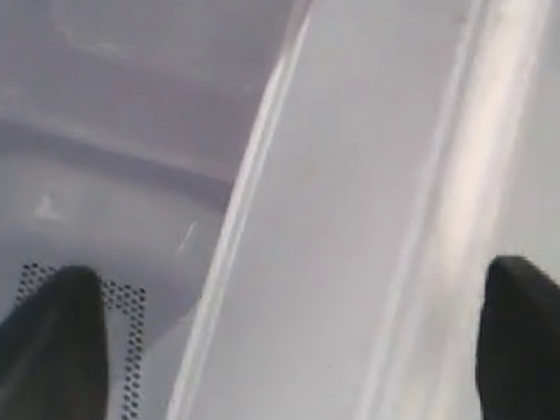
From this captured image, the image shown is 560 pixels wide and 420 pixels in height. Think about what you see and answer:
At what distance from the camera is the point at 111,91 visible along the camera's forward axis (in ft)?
1.327

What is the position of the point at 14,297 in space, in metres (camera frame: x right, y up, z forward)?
(-0.105, -0.034, 0.349)

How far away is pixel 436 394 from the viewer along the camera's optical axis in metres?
0.145

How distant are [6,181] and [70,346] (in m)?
0.294

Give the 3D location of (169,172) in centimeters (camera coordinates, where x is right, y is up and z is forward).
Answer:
(-5.4, 1.8, 41.6)

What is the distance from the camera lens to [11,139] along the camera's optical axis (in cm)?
39.4

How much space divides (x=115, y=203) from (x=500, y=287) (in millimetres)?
307

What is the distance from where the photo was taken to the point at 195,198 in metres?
0.416

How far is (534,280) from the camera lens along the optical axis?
0.111 metres

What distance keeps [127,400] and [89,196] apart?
98 millimetres

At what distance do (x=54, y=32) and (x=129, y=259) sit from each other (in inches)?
4.27

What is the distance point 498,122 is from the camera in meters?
0.147

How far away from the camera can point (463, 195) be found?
14.6 centimetres

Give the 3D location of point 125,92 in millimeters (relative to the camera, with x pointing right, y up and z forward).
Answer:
(-74, 56, 406)

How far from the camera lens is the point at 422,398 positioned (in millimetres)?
145

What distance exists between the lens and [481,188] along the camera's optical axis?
146 mm

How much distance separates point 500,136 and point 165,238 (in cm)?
27.3
